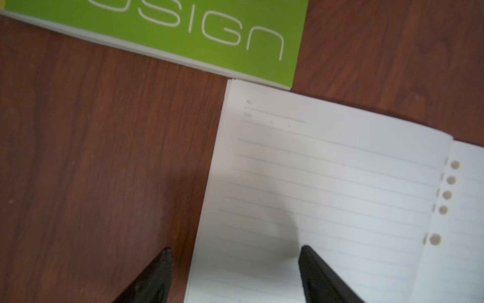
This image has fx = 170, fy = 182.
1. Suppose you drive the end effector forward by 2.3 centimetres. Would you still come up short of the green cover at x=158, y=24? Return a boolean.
True
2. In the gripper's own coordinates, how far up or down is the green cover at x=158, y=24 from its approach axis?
Up by 10.4 centimetres.
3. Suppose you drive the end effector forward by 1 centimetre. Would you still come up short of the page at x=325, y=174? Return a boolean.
True
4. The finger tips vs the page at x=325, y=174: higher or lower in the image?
Lower.
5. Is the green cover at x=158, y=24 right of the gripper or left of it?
Left.
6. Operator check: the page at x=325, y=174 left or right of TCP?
Right.
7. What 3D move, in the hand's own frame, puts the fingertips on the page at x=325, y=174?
Right by 5.4 centimetres, up by 3.0 centimetres, forward by 2.6 centimetres.
